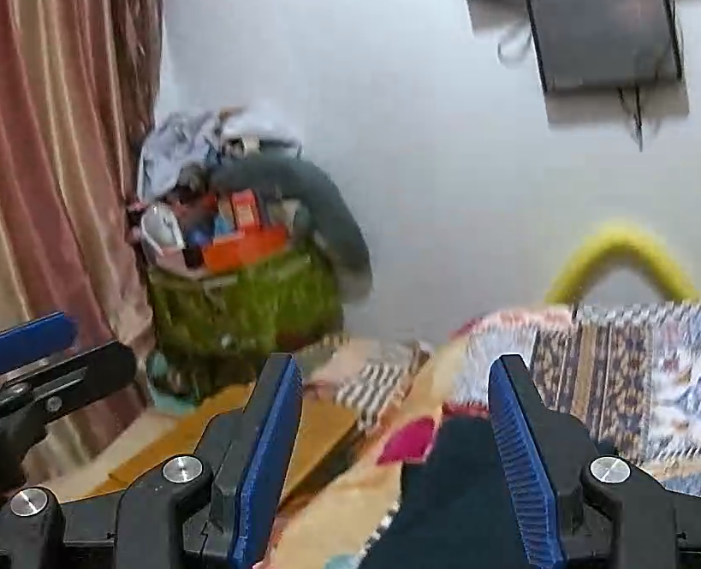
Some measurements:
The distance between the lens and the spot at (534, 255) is 5.2 ft.
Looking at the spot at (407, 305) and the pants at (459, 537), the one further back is the spot at (407, 305).
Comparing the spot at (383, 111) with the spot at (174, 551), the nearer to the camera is the spot at (174, 551).
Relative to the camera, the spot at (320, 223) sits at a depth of 5.8 ft.
